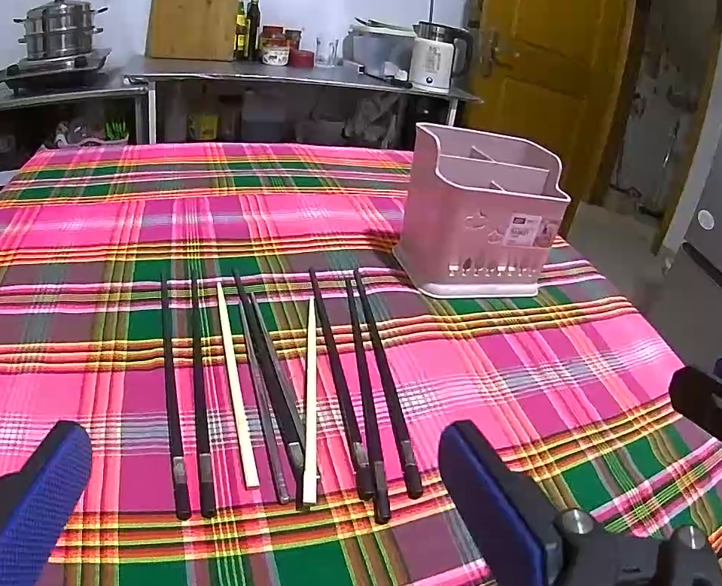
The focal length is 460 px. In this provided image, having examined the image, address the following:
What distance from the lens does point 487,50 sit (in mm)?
1520

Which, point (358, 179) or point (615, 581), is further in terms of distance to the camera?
point (358, 179)

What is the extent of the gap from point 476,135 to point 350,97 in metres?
1.41

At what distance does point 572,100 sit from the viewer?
5.882ft

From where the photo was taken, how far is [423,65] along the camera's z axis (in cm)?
141.4

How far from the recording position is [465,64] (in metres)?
1.46

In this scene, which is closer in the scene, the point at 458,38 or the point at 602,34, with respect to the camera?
the point at 458,38

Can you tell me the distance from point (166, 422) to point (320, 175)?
1.536ft

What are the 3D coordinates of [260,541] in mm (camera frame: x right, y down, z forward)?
(-47, 131, 213)

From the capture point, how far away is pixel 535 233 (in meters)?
0.43

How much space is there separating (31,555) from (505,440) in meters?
0.30

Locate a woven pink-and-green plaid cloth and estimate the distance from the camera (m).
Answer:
(46, 372), 0.264 m

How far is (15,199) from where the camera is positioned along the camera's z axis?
1.475 ft

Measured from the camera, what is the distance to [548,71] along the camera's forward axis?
1.66 metres

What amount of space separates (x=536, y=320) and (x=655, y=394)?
0.484 feet

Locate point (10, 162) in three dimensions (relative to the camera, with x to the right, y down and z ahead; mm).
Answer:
(-1113, -443, 1142)

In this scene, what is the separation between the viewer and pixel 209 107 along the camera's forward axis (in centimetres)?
154.0

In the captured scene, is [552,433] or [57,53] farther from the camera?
[57,53]
